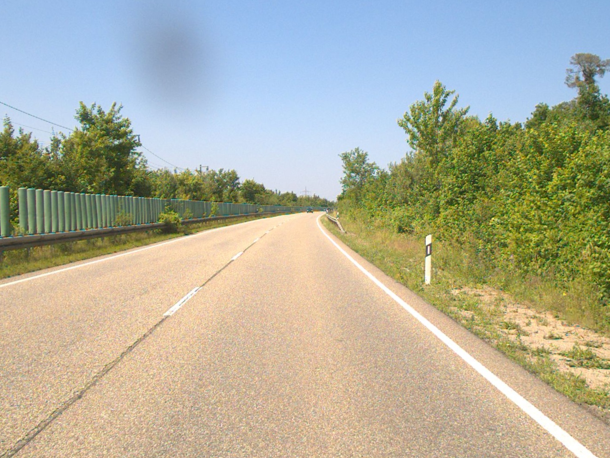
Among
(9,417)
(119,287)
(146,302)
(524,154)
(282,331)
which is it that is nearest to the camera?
(9,417)

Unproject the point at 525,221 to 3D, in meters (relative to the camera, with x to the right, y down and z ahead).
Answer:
(5.42, -0.18, 18.32)

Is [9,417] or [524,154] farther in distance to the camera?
[524,154]

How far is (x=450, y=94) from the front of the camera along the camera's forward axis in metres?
31.6

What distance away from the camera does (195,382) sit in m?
6.71

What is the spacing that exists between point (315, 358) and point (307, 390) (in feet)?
4.81

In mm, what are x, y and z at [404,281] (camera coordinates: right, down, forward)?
(2226, 1121, 16725)

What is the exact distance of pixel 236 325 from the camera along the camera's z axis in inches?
389

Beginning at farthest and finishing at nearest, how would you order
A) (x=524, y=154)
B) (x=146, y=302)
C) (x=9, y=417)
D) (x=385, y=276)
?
(x=524, y=154) > (x=385, y=276) > (x=146, y=302) > (x=9, y=417)

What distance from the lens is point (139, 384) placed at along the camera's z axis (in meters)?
6.45

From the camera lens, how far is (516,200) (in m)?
20.4

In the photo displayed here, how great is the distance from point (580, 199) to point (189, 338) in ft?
31.6

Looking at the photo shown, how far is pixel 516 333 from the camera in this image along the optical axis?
33.4ft

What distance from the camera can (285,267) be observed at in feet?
65.7

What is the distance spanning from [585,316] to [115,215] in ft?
72.5

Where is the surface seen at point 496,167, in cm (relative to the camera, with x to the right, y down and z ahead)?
(633, -195, 2471)

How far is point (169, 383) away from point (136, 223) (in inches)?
1126

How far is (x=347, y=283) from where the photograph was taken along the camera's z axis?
51.7 ft

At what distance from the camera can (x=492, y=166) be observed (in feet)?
75.4

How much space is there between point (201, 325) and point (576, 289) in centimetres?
641

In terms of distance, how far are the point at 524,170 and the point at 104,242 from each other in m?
15.8

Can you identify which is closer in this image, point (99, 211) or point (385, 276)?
point (385, 276)

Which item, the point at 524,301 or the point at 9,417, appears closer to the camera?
the point at 9,417
